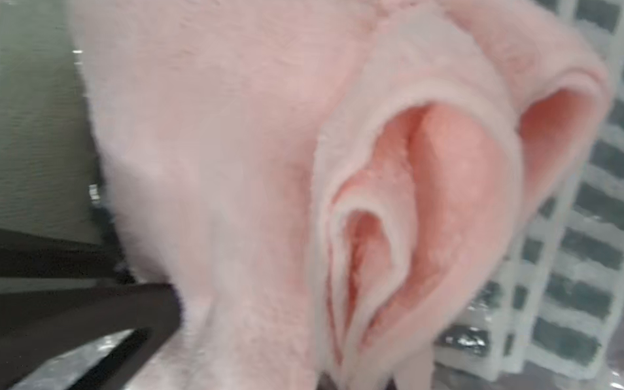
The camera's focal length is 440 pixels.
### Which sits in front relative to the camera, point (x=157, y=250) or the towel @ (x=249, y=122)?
the towel @ (x=249, y=122)

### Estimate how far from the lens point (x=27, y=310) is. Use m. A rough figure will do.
roughly 0.11m

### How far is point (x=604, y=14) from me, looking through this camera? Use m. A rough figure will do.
roughly 0.13m

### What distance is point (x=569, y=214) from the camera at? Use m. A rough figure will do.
roughly 0.17m

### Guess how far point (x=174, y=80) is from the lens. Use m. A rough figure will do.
roughly 0.13m

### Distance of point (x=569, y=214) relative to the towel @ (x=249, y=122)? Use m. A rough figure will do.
roughly 0.13m

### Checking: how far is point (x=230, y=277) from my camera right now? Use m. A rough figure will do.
roughly 0.15m

